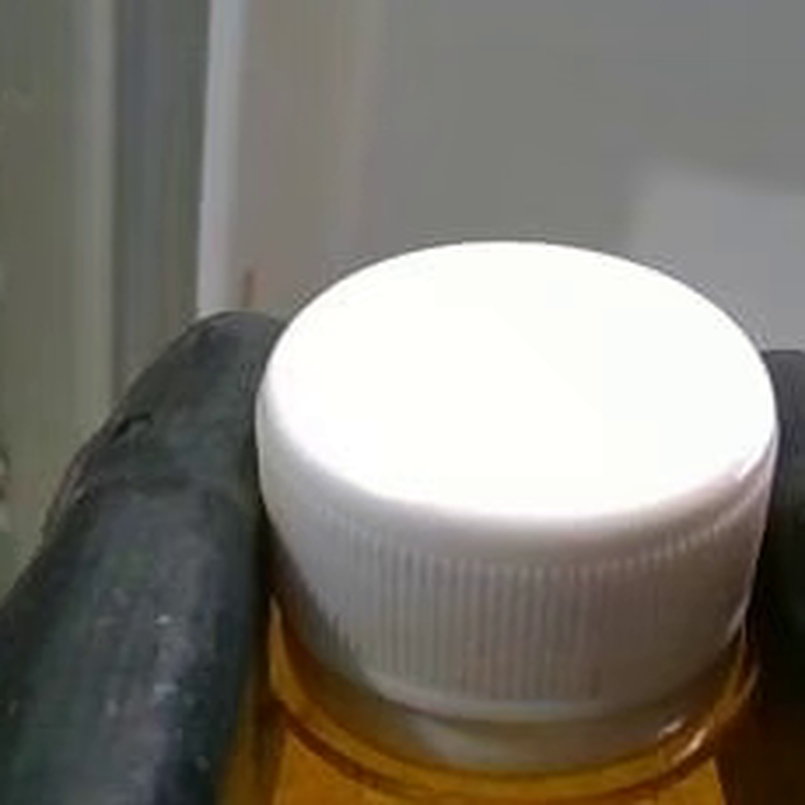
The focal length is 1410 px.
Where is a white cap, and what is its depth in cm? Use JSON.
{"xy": [512, 432], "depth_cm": 7.2}
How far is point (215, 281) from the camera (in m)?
0.40
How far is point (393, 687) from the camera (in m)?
0.07
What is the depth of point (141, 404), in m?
0.08
